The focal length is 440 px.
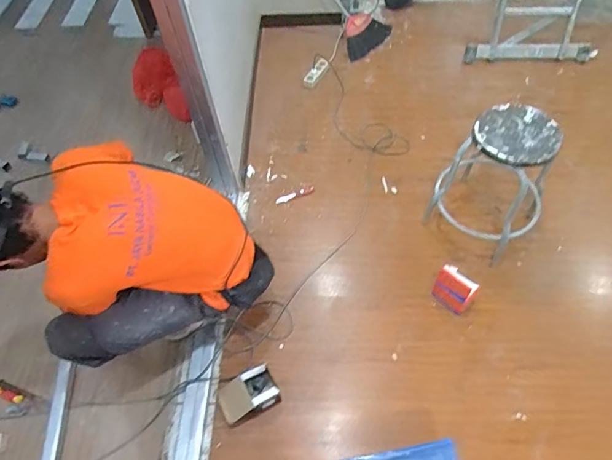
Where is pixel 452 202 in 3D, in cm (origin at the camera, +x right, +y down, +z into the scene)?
(61.2, -11.4, 185.6)

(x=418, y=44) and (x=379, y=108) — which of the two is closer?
(x=379, y=108)

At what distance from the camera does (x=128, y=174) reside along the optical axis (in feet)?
3.687

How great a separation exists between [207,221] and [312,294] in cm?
58.8

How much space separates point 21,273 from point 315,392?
117.7cm

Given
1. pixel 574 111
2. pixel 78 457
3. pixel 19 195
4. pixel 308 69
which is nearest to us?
pixel 19 195

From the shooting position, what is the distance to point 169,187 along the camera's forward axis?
111.5 centimetres

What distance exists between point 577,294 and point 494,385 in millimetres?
474

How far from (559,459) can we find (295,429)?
2.556ft

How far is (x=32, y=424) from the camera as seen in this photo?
144.5 cm

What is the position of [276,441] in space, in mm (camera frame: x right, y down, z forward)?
(-94, 677, 1427)

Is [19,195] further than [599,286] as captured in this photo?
No

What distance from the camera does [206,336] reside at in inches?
60.62

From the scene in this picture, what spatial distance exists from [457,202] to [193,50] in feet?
3.833

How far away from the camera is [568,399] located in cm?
135.1

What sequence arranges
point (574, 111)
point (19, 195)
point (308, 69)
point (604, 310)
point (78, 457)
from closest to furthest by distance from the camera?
point (19, 195), point (78, 457), point (604, 310), point (574, 111), point (308, 69)

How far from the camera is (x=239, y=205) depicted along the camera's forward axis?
1.915 meters

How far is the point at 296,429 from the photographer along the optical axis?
4.733ft

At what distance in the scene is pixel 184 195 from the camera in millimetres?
1141

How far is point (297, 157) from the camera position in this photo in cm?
206.2

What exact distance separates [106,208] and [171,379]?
27.36 inches

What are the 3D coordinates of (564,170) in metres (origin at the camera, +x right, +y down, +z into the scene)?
(1.076, -0.249, 1.848)

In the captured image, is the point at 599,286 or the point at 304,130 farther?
the point at 304,130
